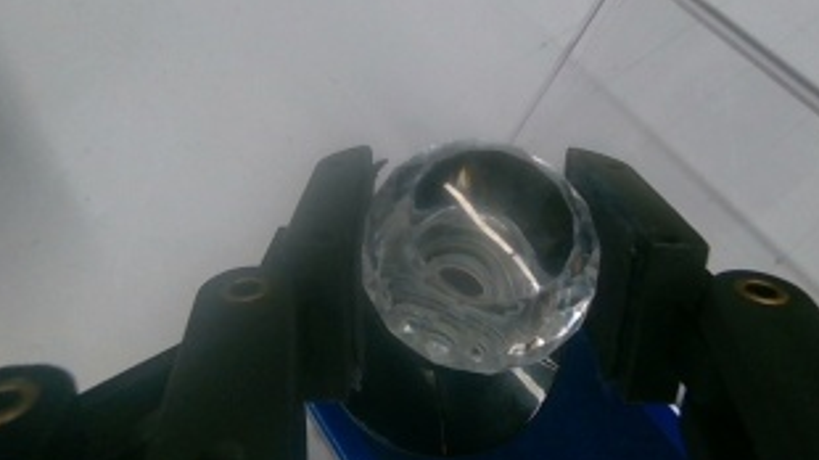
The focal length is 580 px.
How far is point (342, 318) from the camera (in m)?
0.08
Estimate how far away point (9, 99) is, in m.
0.22
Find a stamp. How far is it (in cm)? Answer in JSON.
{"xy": [476, 252], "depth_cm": 8.4}
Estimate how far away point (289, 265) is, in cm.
7.6
